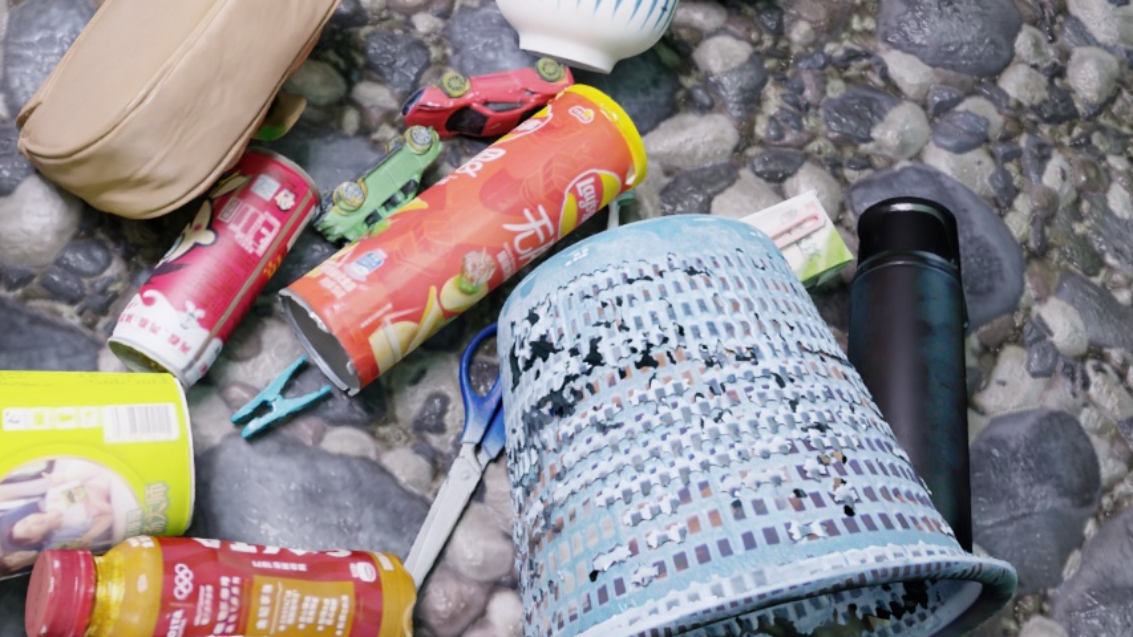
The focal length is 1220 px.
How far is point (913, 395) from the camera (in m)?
0.661
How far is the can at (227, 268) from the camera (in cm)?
65.8
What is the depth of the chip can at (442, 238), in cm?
68.3
